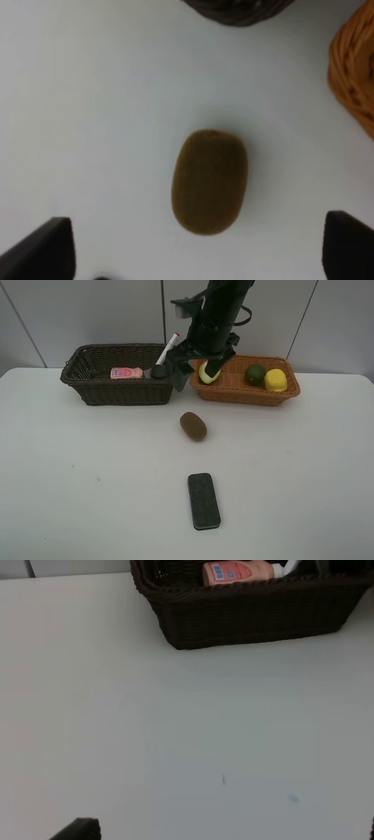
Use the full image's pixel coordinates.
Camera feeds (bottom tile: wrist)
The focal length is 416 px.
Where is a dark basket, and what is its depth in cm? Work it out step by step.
Location: (255, 615)
Endpoints: (150, 604), (356, 604)
Span in pixels = 356 − 150 = 206 px
True span ≈ 25.3 cm
Depth = focal length × true span / span in pixels = 416 × 25.3 / 206 = 51.1 cm
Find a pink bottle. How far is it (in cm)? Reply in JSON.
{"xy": [238, 572], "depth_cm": 57.6}
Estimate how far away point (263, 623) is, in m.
0.525
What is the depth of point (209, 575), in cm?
57.1
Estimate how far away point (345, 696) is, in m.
0.508
